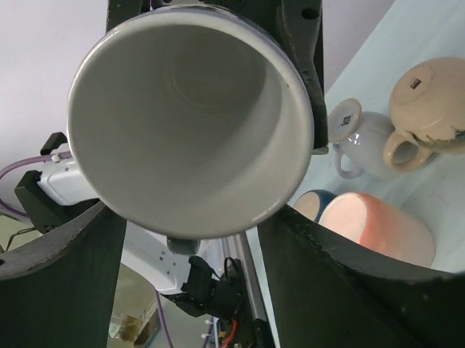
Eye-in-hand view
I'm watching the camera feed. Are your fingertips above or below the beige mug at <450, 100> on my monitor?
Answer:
Below.
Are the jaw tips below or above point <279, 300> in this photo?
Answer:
Above.
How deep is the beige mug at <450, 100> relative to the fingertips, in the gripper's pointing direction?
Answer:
7.0 inches.
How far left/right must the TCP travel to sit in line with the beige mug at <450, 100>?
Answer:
Right 10.1 inches.
